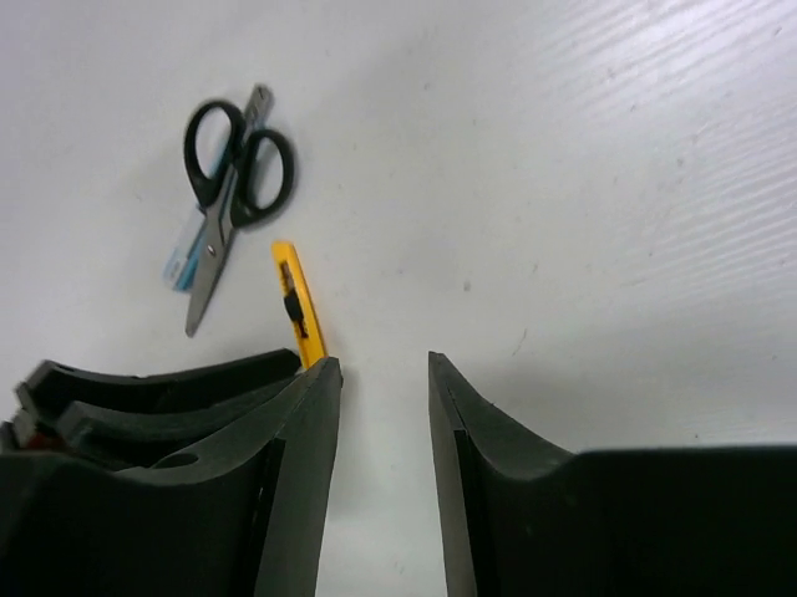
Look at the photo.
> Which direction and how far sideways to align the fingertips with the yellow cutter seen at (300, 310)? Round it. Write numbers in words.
Two inches to the left
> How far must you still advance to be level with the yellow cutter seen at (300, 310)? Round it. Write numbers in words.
Three inches
